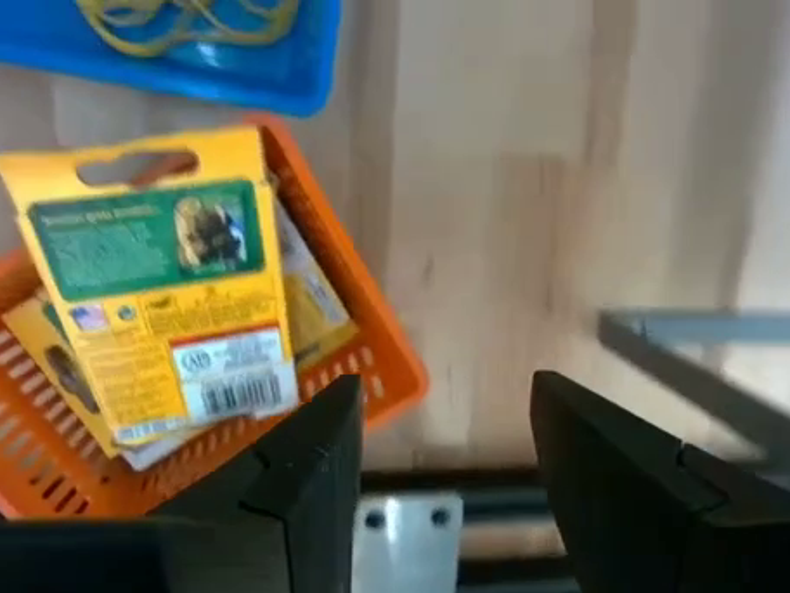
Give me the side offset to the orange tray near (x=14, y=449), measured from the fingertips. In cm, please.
Left 15.2cm
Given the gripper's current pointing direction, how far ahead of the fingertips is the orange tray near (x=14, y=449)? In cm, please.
7.6cm
